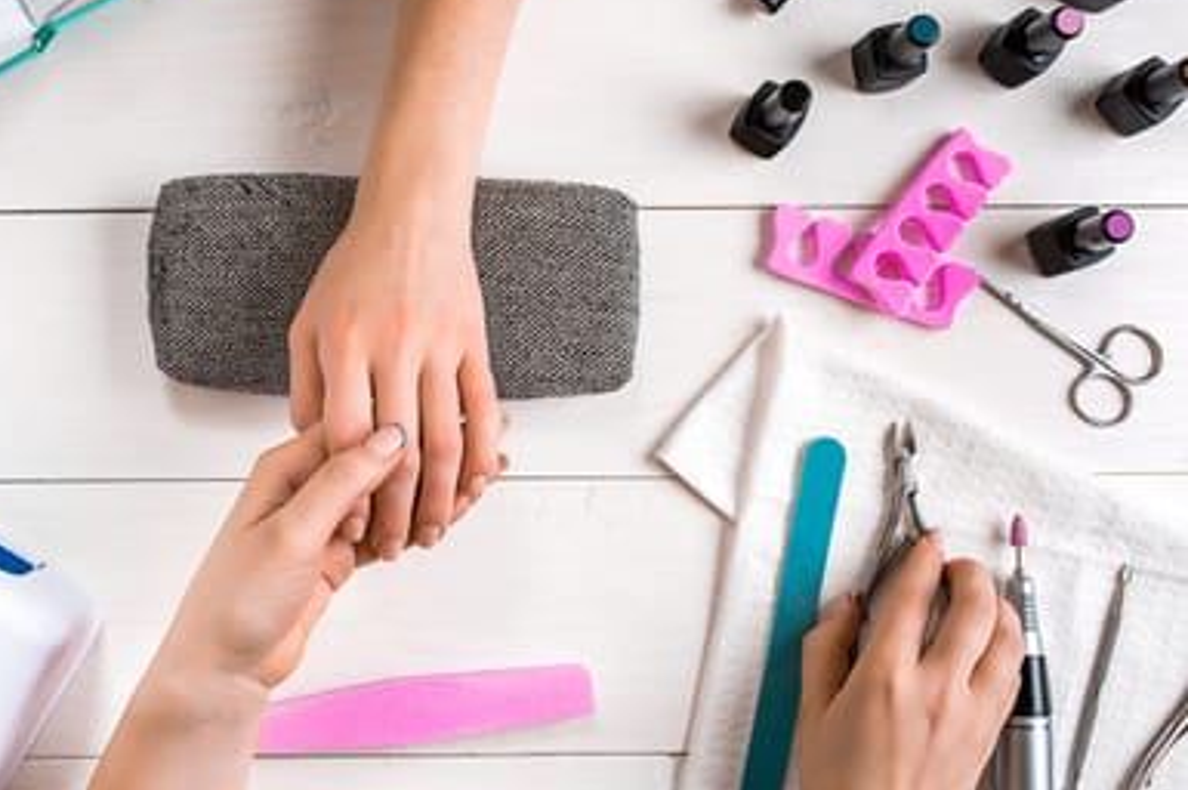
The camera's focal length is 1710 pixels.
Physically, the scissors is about 87 mm in length.
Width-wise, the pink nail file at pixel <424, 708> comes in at 30 mm.
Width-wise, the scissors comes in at 41 mm.
